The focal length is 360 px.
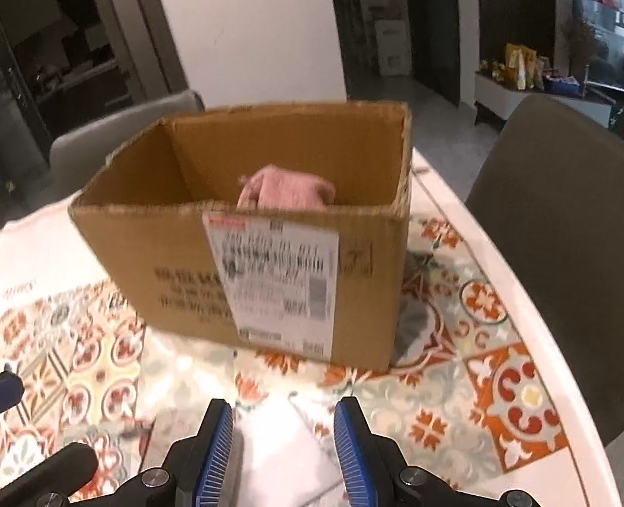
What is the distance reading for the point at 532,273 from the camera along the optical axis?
1.137 feet

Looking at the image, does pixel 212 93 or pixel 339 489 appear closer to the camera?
pixel 339 489

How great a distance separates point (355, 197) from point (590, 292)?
0.244m

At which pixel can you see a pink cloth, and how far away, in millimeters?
[286, 189], 261 millimeters

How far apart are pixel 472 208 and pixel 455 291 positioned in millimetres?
212

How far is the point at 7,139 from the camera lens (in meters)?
1.261

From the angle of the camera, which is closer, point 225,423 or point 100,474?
point 225,423

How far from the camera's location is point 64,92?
101.12 inches

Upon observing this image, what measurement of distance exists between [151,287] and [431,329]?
22.3 cm

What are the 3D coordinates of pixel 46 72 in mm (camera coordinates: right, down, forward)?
(-2570, -1989, 2636)

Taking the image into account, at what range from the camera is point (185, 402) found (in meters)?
0.257

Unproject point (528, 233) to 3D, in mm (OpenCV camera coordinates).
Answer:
(246, -32, 363)

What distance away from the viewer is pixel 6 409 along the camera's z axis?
0.364 ft

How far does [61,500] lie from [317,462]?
0.620ft

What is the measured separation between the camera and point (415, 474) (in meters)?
0.075

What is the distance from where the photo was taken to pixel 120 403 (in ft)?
0.853

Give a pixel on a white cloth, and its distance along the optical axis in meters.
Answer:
(288, 466), 0.212 meters

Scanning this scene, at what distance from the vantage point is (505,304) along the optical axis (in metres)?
0.290

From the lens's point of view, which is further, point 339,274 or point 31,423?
point 31,423
